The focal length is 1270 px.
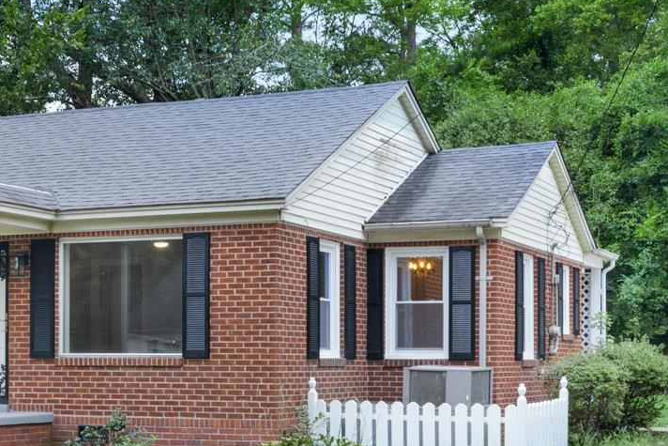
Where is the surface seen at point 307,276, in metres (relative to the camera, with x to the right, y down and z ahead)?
(-0.33, 0.65, 15.49)

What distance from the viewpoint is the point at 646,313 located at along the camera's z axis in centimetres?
3162

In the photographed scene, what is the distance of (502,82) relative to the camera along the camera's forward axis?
40.4 meters

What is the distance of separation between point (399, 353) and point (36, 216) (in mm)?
5338

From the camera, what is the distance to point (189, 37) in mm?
29577

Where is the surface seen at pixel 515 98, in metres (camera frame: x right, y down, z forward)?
(4.95, -3.42, 35.63)

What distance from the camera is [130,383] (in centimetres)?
1529

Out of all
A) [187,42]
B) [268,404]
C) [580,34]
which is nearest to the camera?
[268,404]

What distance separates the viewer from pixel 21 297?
16.0 m

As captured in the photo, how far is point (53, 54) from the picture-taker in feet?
96.4

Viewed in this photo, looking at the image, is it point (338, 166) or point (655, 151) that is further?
point (655, 151)

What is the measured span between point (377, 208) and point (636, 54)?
21.7m

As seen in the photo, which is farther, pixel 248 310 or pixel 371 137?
pixel 371 137

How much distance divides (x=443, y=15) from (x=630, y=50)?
5618 mm

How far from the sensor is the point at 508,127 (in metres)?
32.3

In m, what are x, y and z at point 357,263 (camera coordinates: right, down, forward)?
(0.31, 0.54, 17.04)

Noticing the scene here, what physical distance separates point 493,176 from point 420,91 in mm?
19909

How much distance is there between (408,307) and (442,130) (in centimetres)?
1640

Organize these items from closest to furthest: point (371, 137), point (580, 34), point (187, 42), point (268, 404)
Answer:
point (268, 404) < point (371, 137) < point (187, 42) < point (580, 34)

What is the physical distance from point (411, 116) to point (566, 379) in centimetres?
463

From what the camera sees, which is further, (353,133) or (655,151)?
(655,151)

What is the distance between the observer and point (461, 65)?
40416mm

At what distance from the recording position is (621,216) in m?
32.4
